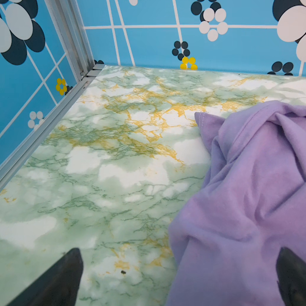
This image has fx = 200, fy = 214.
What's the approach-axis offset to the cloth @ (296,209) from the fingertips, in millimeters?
~47 mm
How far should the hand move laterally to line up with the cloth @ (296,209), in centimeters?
8.8 cm to the right
